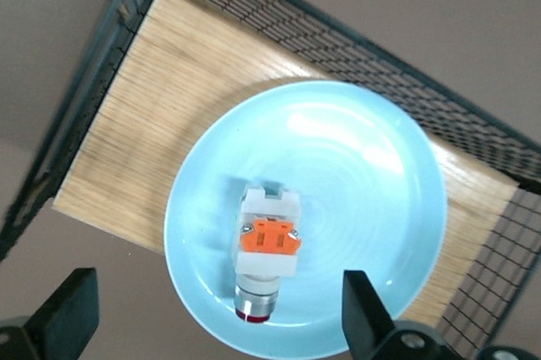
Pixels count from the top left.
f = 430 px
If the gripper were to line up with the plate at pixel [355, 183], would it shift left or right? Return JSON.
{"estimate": "right"}
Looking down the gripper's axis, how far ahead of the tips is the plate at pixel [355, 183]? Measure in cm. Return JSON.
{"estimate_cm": 12.2}
